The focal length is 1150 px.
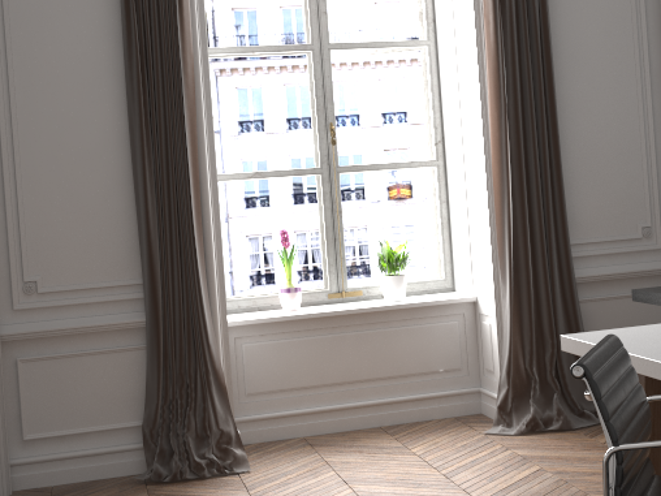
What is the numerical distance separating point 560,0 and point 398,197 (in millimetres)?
3630

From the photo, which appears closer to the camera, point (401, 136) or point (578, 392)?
point (578, 392)

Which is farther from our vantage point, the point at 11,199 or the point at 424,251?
the point at 424,251

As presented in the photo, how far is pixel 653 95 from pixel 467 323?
171 centimetres

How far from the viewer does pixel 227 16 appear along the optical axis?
31.4 feet

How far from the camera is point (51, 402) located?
19.4 feet

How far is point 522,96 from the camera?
6282mm

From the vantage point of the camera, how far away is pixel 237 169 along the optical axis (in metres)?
9.62

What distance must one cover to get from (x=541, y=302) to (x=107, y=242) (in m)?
2.34

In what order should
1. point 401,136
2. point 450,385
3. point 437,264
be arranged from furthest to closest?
1. point 401,136
2. point 437,264
3. point 450,385

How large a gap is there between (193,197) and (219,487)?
1.44m

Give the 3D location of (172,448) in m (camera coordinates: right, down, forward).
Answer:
(-0.78, 1.00, 5.87)

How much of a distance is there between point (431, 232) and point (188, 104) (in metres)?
4.31

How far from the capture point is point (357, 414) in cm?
658

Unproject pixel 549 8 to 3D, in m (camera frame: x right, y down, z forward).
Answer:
(1.24, -1.36, 6.39)

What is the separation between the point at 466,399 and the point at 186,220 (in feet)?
6.56

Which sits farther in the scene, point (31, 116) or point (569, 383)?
point (569, 383)

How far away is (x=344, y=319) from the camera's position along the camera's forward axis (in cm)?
657

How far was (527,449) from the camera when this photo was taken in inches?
226

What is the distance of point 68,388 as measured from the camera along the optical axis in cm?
592

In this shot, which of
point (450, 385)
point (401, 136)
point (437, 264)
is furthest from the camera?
point (401, 136)

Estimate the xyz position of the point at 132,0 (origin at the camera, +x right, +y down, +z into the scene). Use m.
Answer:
(-0.99, -1.24, 5.81)

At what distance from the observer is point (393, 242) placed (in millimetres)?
9837
